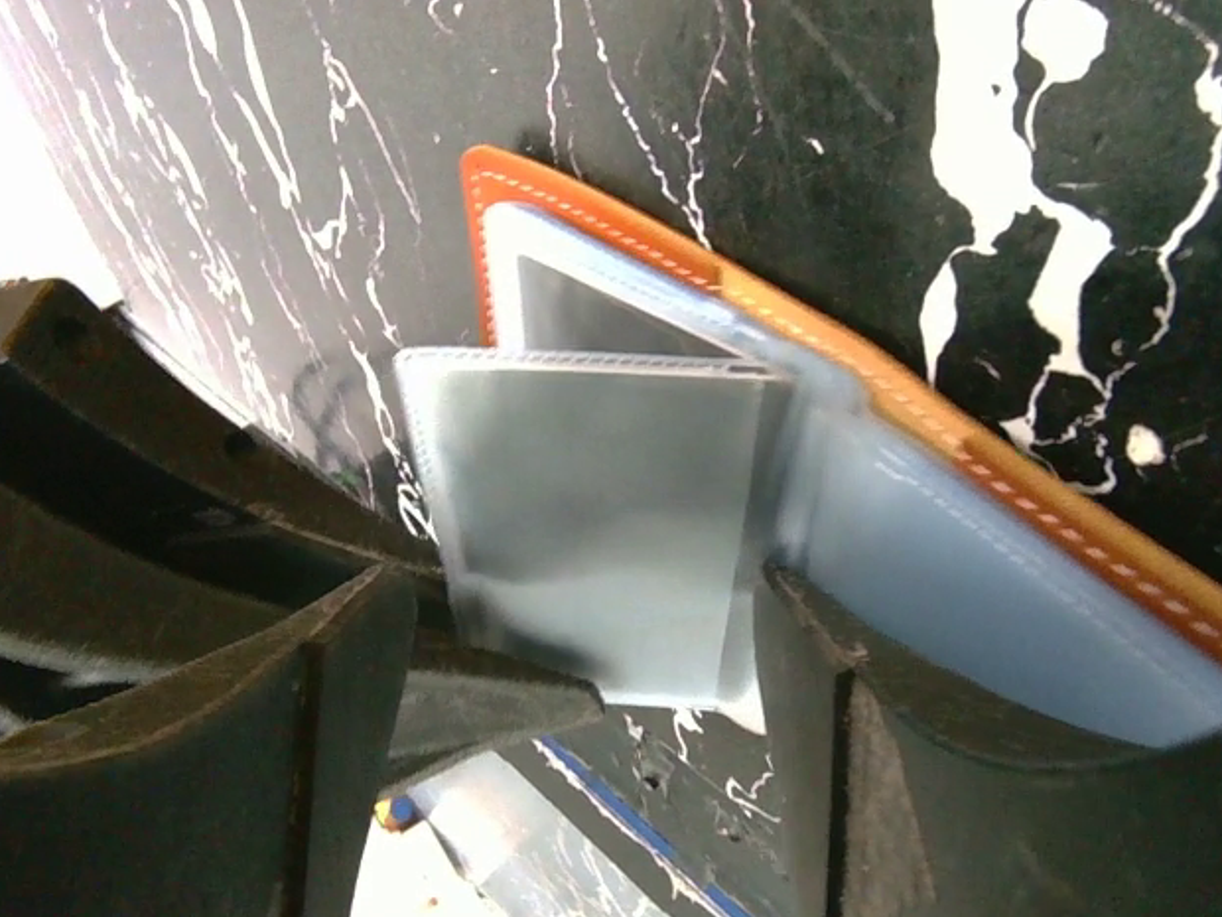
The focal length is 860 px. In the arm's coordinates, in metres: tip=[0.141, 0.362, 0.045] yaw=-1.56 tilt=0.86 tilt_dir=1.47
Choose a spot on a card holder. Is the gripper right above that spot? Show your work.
Card holder: pixel (949, 541)
Where the gripper would land: (577, 581)
Error right in the image ≈ 0.048 m
Error up in the image ≈ 0.036 m
Image right, in the arm's axes = (cos(yaw), sin(yaw)) = (cos(-1.56), sin(-1.56)) = (0.011, -1.000)
Image up, in the arm's axes = (-sin(yaw), cos(yaw)) = (1.000, 0.011)
Move = error right × image right + error up × image up = 0.048 × (0.011, -1.000) + 0.036 × (1.000, 0.011) = (0.037, -0.048) m
New position = tip + move = (0.141, 0.362) + (0.037, -0.048) = (0.178, 0.314) m
Length of the move = √(0.037² + (-0.048)²) = 0.061 m
Lined up (within 0.02 m)? 0.061 ≥ 0.02, so no
